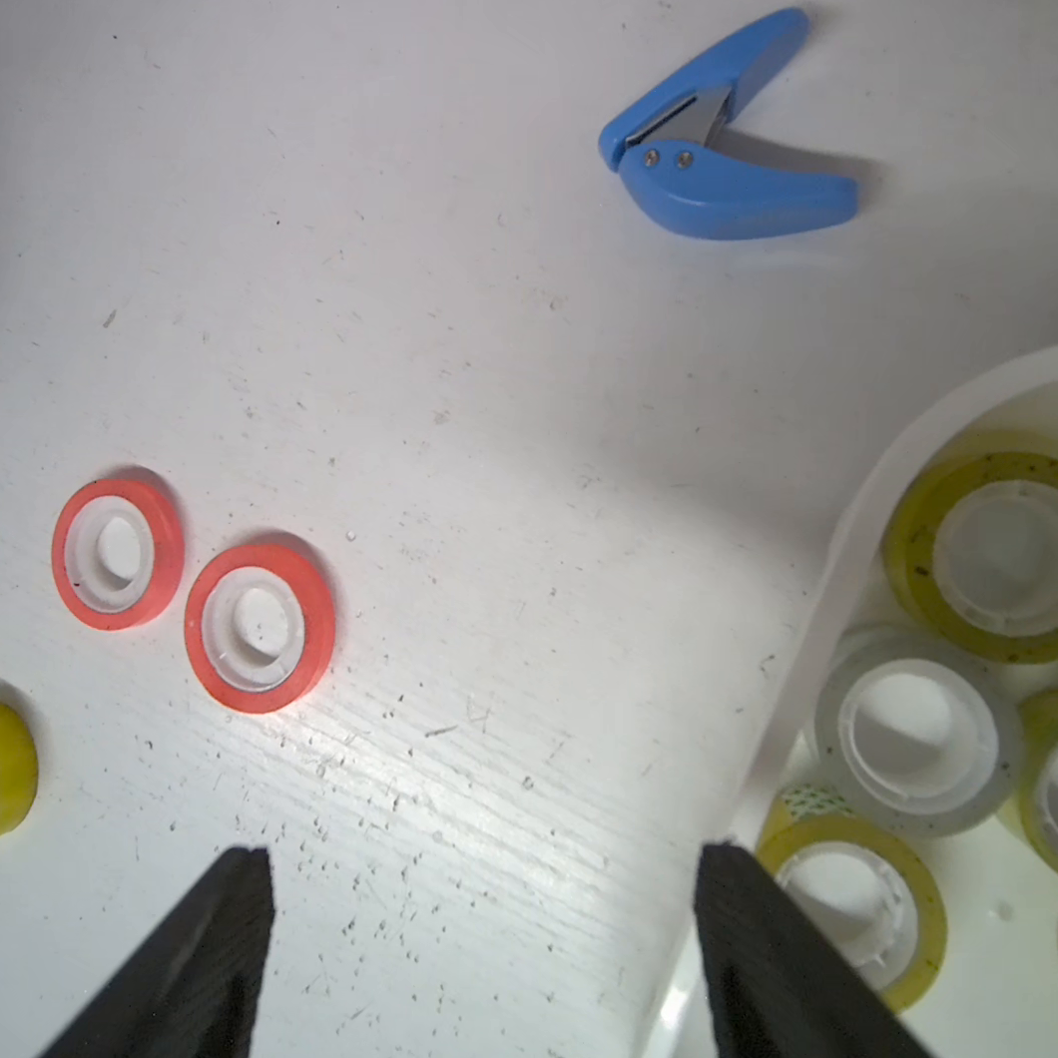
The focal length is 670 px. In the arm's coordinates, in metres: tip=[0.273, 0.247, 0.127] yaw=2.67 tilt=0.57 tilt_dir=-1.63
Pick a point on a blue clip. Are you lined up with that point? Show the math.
Blue clip: at (711, 197)
Where the gripper would land: (570, 693)
Error right in the image ≈ 0.040 m
Error up in the image ≈ 0.129 m
Image right, in the arm's axes = (cos(yaw), sin(yaw)) = (cos(2.67), sin(2.67)) = (-0.891, 0.454)
Image up, in the arm's axes = (-sin(yaw), cos(yaw)) = (-0.454, -0.891)
Move = error right × image right + error up × image up = 0.040 × (-0.891, 0.454) + 0.129 × (-0.454, -0.891) = (-0.094, -0.097) m
Target = tip + move = (0.273, 0.247) + (-0.094, -0.097) = (0.179, 0.150) m
Length of the move = √((-0.094)² + (-0.097)²) = 0.135 m
Lined up (within 0.02 m)? 0.135 ≥ 0.02, so no
